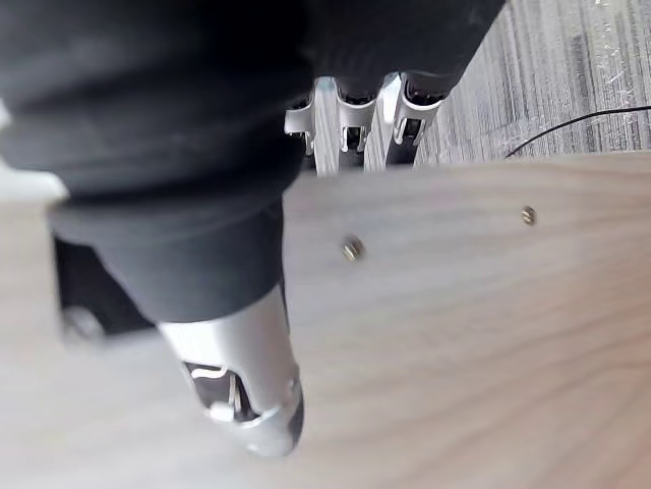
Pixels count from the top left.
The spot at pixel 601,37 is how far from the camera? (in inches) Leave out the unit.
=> 21.9
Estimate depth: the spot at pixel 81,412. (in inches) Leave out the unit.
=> 3.7
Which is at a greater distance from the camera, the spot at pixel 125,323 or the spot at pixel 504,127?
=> spot at pixel 504,127
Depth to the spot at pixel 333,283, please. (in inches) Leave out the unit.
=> 4.8
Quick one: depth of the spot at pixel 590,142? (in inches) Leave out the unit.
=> 23.7
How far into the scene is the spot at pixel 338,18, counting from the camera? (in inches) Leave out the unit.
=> 2.5
